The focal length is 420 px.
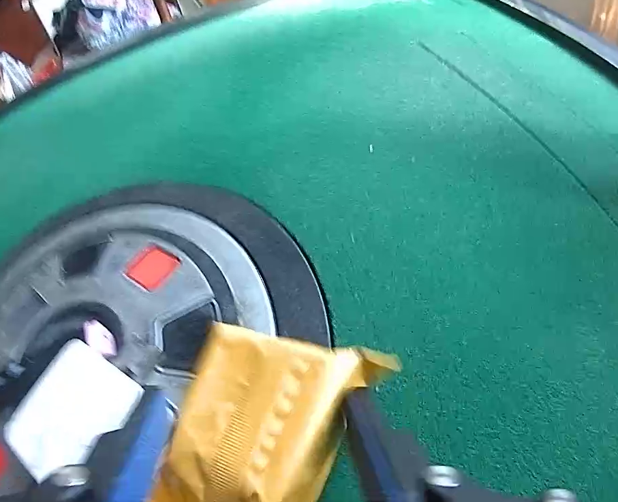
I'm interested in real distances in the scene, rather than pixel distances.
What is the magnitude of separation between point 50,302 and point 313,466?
0.542 ft

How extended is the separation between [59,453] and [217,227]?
125mm

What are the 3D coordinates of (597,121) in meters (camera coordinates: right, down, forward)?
(0.189, -0.086, 0.216)

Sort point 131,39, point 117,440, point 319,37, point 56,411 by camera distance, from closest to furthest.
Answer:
point 117,440 → point 56,411 → point 319,37 → point 131,39

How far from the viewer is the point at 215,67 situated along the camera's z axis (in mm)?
332

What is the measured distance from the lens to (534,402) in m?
0.125

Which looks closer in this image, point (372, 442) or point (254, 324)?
point (372, 442)

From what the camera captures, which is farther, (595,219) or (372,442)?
(595,219)

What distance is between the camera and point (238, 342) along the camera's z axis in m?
0.119

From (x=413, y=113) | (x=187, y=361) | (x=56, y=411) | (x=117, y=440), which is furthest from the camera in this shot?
(x=413, y=113)

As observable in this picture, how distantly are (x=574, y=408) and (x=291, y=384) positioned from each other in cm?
10.2

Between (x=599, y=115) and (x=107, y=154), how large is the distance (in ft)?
1.123

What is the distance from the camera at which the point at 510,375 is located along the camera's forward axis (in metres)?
0.133

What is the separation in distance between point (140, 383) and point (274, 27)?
352 mm

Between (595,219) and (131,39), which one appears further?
(131,39)

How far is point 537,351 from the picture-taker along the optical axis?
136 mm

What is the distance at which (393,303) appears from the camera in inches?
6.29

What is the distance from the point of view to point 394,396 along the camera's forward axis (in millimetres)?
136

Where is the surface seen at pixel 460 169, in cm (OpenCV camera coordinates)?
(7.8, -4.2, 20.2)

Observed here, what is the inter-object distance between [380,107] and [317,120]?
4.0 centimetres

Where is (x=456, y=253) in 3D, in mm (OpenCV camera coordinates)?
(62, 0, 170)

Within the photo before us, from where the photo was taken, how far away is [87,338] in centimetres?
16.9

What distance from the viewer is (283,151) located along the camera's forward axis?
23.2 centimetres
